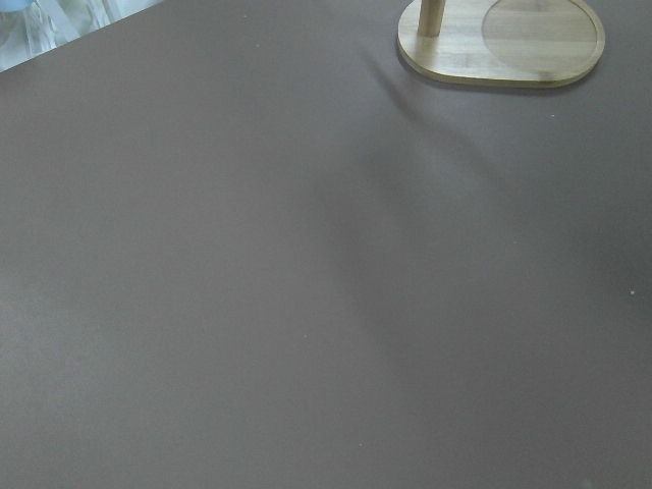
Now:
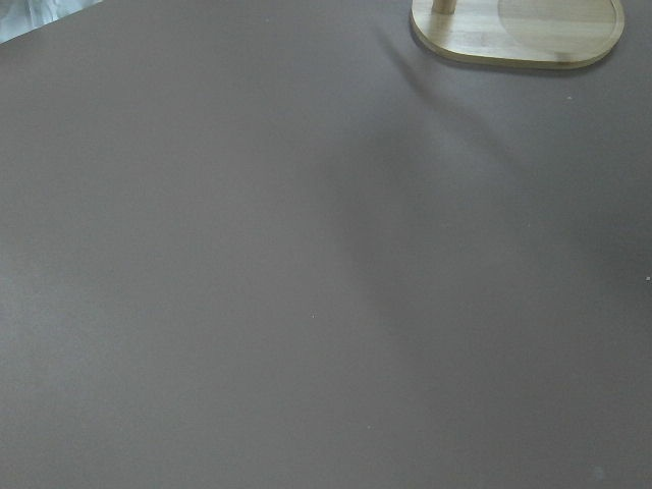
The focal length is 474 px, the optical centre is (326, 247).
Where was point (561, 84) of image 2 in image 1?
[545, 102]
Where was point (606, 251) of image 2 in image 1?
[591, 266]
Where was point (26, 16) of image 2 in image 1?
[25, 44]
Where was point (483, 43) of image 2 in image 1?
[467, 64]
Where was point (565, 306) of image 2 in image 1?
[552, 321]
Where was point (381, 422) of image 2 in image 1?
[373, 439]
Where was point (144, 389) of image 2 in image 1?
[140, 411]
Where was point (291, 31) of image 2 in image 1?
[281, 55]
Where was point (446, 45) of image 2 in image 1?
[432, 67]
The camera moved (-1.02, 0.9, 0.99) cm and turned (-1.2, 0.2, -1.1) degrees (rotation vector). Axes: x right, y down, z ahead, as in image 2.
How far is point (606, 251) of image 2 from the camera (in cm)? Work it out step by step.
Match in image 1: (591, 266)
Lens distortion: small
Corrected for the turn = (591, 266) rotated by (1.2, -0.2, 1.1) degrees = (588, 261)
Shift in x = 588 - 606 = -18 px
Pixels from centre = 588 - 326 = 262 px
Depth = (focal length * move right - pixels from centre * move ahead) / shift = (474 * (-1.02) - 262 * 0.99) / (-18) = (-483.48 - 259.38) / (-18) = -742.86 / (-18) = 41.3 cm
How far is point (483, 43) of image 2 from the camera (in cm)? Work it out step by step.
Match in image 1: (467, 64)
Lens distortion: small
Corrected for the turn = (467, 64) rotated by (1.2, -0.2, 1.1) degrees = (470, 55)
Shift in x = 470 - 483 = -13 px
Pixels from centre = 470 - 326 = 144 px
Depth = (focal length * move right - pixels from centre * move ahead) / shift = (474 * (-1.02) - 144 * 0.99) / (-13) = (-483.48 - 142.56) / (-13) = -626.04 / (-13) = 48.2 cm
